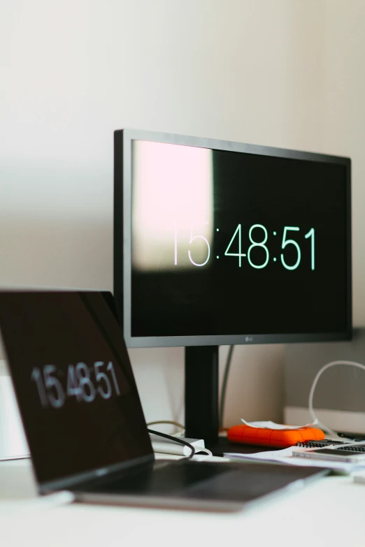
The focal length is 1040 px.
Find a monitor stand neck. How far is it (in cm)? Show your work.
Position in the image: (202, 393)
Edge pixels: (201, 346), (205, 446)
Size in the image = sqrt((205 - 201)^2 + (446 - 346)^2) = 100 px
Actual size ≈ 15.6 cm
Distance = focal length * actual size / size in the image = 1040 * 15.6 / 100 = 162.2 cm
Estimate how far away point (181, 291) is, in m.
1.531
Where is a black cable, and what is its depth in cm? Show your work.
Position in the image: (225, 385)
Edge pixels: (219, 427), (230, 346)
Size in the image = sqrt((230 - 219)^2 + (427 - 346)^2) = 82 px
Actual size ≈ 14.5 cm
Distance = focal length * actual size / size in the image = 1040 * 14.5 / 82 = 183.9 cm
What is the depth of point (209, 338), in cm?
155.7
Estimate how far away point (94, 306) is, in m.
1.385
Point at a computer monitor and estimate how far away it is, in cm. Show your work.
Position in the image: (227, 251)
Edge pixels: (202, 138), (215, 438)
Size in the image = sqrt((215 - 202)^2 + (438 - 138)^2) = 300 px
Actual size ≈ 46.4 cm
Distance = focal length * actual size / size in the image = 1040 * 46.4 / 300 = 160.9 cm
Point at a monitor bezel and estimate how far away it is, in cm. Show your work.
Position in the image: (126, 238)
Edge pixels: (115, 192), (350, 318)
Size in the image = sqrt((350 - 115)^2 + (318 - 192)^2) = 267 px
Actual size ≈ 38.1 cm
Distance = focal length * actual size / size in the image = 1040 * 38.1 / 267 = 148.4 cm
